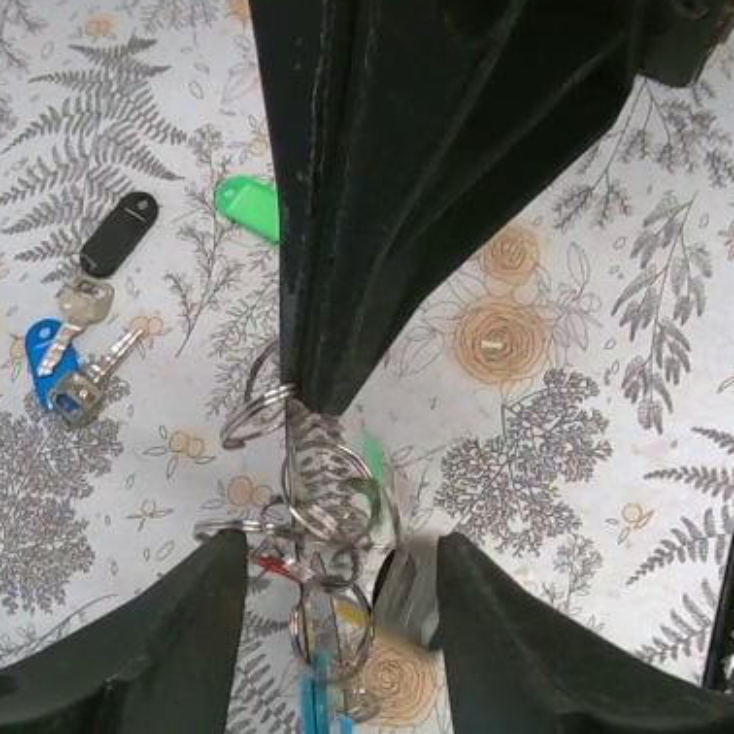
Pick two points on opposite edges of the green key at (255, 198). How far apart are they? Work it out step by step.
Real size ≈ 2.3 cm
Edge pixels: (242, 224), (264, 183)
Apparent size = √((264 − 242)² + (224 − 183)²) = 47 px
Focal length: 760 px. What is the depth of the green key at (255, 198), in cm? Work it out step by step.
Depth = focal length × real size ÷ apparent size = 760 × 2.3 ÷ 47 = 37.2 cm
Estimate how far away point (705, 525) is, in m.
0.293
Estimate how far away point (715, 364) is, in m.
0.308
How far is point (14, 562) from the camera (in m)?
0.330
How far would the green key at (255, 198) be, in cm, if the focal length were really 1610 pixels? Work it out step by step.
Depth = focal length × real size ÷ apparent size = 1610 × 2.3 ÷ 47 = 78.8 cm
